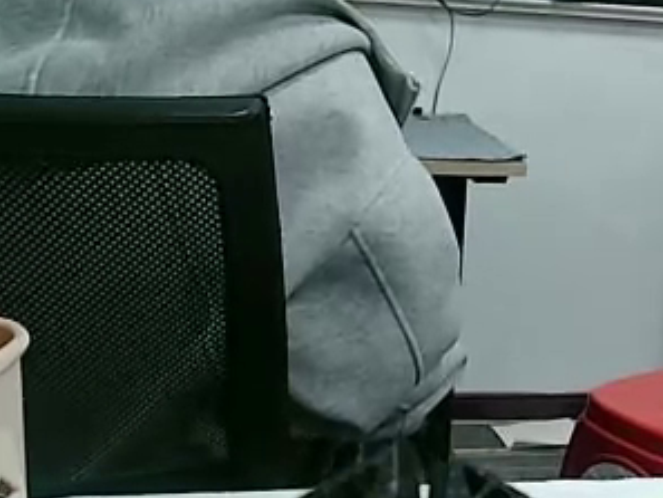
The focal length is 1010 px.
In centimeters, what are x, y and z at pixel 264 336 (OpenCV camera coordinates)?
(-3.5, 4.6, 54.1)

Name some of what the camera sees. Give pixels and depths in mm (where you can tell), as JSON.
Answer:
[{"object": "black mesh chair", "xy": [123, 275]}, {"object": "grey garment", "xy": [146, 77], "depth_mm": 599}]

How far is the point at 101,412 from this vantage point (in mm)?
565

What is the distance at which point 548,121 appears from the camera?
149.9 centimetres

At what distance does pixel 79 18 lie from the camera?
604mm

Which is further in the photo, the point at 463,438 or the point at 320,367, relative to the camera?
the point at 463,438

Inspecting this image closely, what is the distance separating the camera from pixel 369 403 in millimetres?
613

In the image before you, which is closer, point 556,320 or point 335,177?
point 335,177

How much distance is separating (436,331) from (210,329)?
15.4cm

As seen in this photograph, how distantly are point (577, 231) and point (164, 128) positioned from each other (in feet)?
3.803

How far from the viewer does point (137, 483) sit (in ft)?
1.924

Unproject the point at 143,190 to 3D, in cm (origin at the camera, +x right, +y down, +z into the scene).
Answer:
(-8.6, -2.6, 48.5)

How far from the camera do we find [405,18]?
4.815 feet

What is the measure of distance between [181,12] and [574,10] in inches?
38.84

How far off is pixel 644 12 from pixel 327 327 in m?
1.060

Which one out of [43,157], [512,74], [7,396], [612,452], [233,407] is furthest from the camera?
[512,74]

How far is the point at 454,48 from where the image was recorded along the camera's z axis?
1.479 m

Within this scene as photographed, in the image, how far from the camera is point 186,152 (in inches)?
18.55
